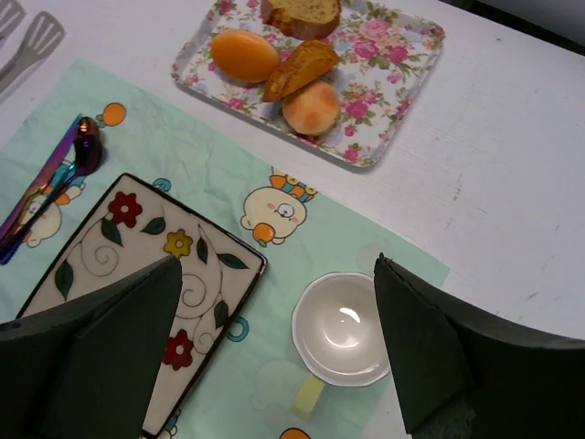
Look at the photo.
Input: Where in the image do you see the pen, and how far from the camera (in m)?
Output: There isn't a pen in this view.
Input: Where in the image do you see a mug, and how far from the camera (in m)?
Output: <340, 331>, 0.286 metres
